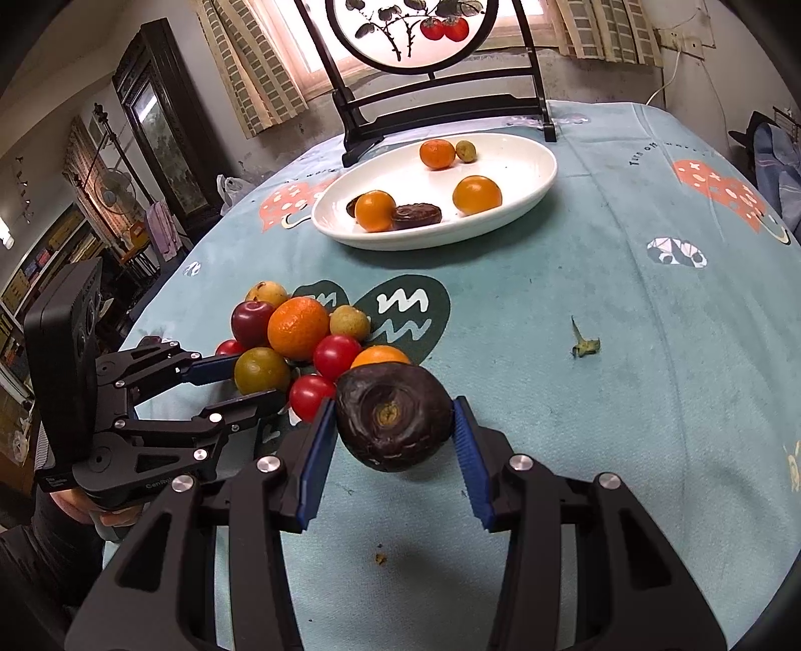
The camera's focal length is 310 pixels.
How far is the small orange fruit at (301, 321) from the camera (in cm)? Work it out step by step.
Actual span ~ 4.3 cm
Edges: (280, 353), (316, 300)
Apparent span = sqrt((316 - 280)**2 + (353 - 300)**2) = 64 px
Distance from the camera = focal length * actual span / apparent span = 310 * 4.3 / 64 = 20.8 cm
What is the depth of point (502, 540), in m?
0.101
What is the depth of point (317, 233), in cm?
33.2
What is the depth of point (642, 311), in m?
0.141
